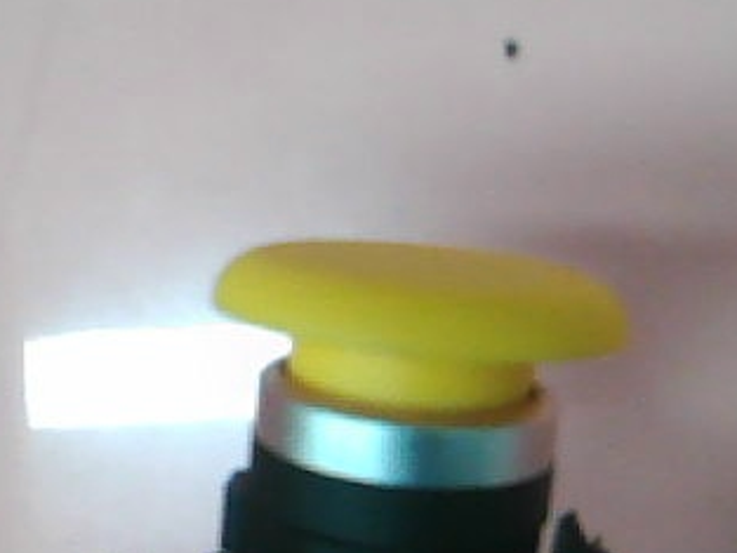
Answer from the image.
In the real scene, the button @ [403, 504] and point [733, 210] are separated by 5 in, point to point.
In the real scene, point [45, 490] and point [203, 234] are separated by 2 in, point to point.
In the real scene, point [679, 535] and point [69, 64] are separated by 5 in, point to point.
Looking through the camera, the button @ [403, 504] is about 4 in away.
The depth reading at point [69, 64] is 8 in.
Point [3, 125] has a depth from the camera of 8 in.
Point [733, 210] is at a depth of 8 in.
